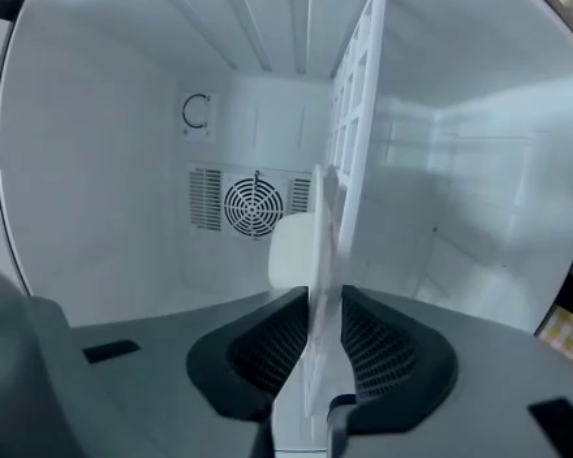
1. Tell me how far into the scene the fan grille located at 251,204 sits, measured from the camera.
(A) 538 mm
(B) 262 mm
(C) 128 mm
B
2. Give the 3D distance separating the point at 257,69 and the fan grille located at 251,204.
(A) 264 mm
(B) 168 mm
B
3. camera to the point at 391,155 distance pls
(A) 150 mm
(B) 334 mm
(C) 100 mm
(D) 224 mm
D
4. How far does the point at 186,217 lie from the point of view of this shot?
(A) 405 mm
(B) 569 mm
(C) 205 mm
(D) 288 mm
D
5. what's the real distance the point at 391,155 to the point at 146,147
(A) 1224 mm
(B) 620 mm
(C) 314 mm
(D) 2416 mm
C
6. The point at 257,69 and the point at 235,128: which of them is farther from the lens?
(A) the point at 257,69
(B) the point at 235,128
B
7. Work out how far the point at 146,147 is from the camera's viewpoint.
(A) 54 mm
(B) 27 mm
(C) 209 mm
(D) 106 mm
C
